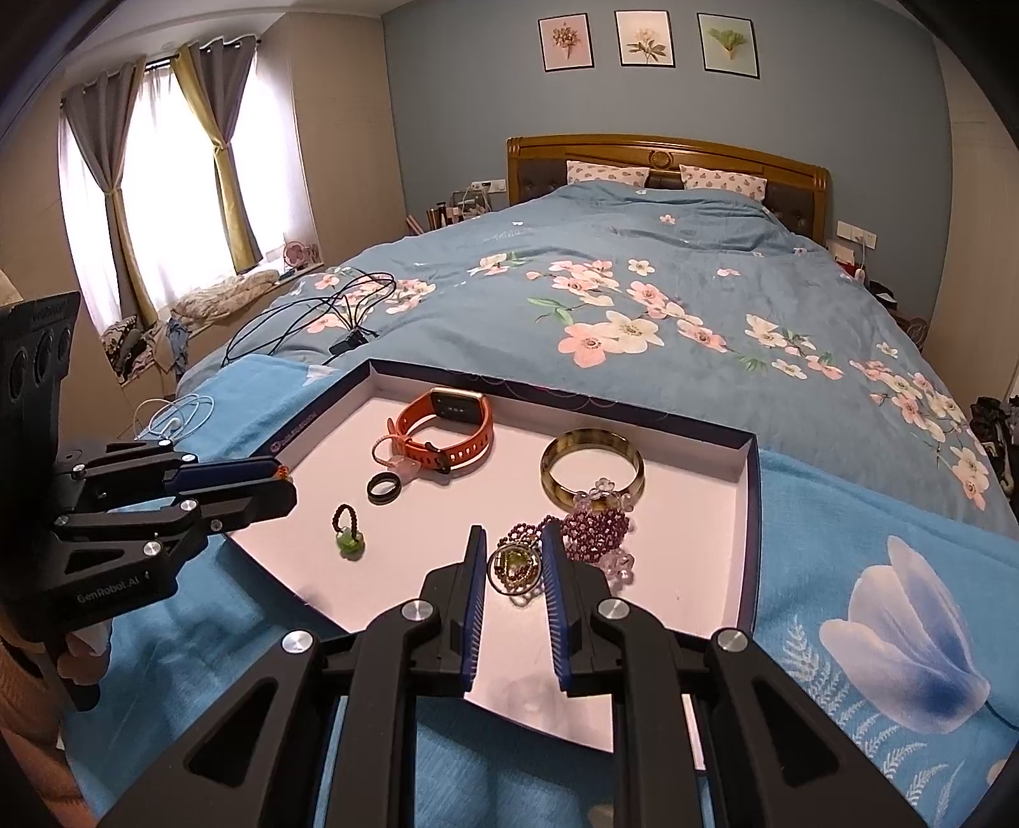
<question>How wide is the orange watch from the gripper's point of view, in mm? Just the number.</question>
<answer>65</answer>
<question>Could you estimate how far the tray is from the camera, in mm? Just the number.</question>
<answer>189</answer>
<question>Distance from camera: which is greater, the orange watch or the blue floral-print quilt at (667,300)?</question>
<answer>blue floral-print quilt</answer>
